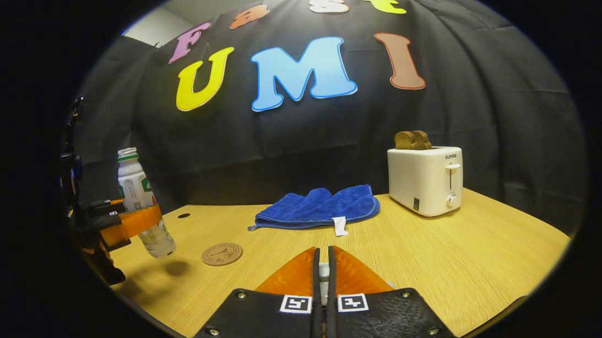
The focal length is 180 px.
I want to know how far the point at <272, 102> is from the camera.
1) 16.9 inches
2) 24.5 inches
2)

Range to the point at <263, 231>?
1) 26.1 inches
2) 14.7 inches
2)

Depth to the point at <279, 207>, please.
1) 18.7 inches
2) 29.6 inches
1)

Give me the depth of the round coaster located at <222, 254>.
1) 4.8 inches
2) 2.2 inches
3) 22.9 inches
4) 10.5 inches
4)

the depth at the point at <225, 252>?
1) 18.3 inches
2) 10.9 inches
2)

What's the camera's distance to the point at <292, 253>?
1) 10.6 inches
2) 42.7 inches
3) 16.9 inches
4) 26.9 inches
1)

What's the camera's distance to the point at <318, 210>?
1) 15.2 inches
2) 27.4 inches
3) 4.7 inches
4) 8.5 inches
1)

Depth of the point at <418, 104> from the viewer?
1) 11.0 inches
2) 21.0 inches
2)

